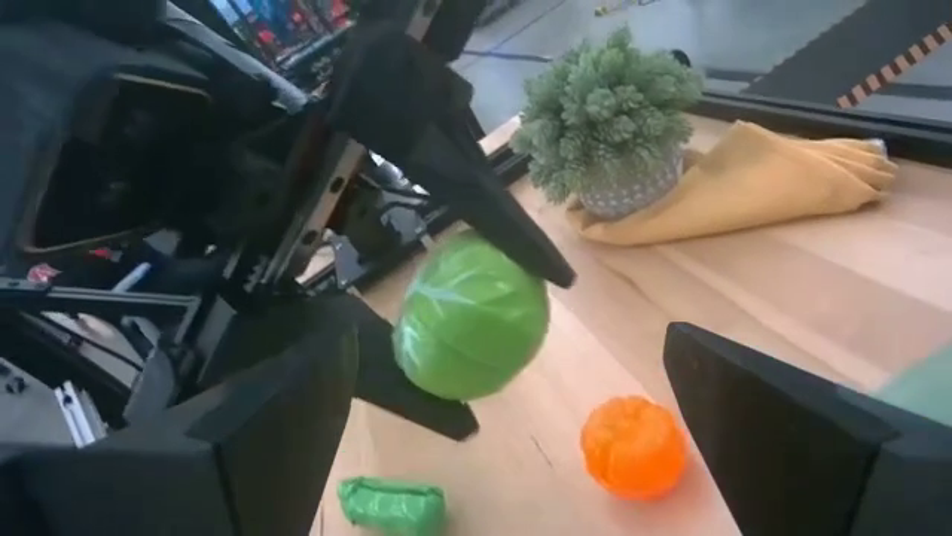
Query: Is a right pan the correct fix for the orange fruit at x=632, y=438 being off-centre?
Result: Yes.
Query: If the arm reached for the image centre instead of the orange fruit at x=632, y=438, which way would it need to shift to reach the orange fruit at x=632, y=438, right or left?
Result: Right.
